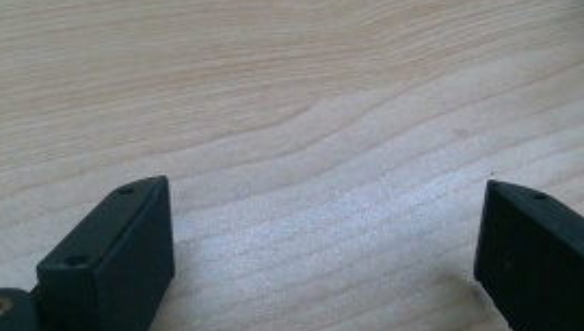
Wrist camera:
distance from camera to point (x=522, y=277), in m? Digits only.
0.083
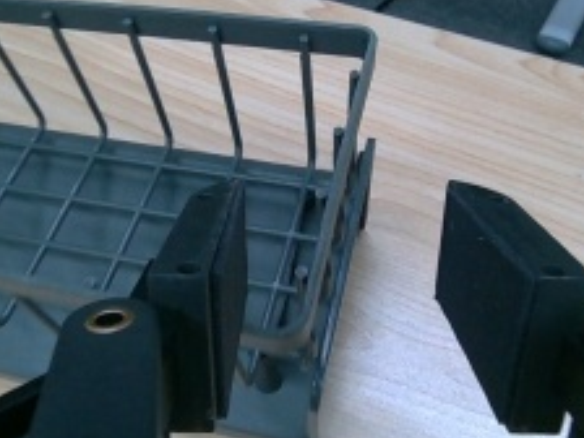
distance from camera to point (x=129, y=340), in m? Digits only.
0.064
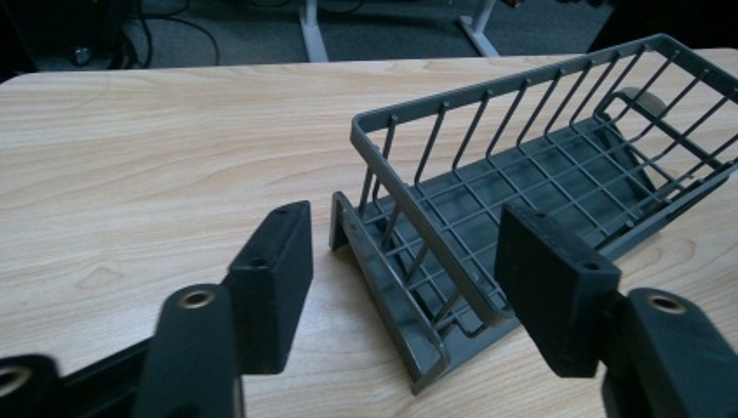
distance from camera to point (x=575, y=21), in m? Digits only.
2.000
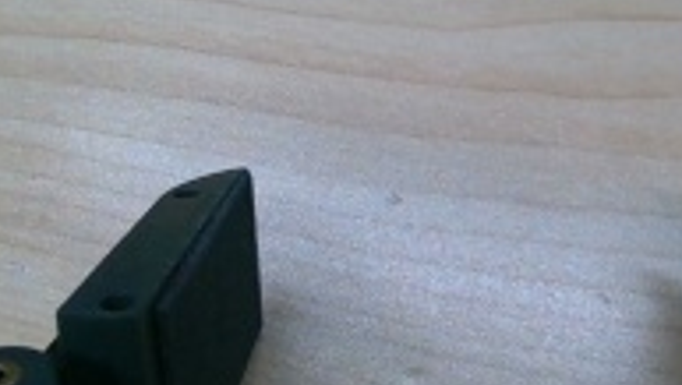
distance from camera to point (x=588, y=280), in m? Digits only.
0.112
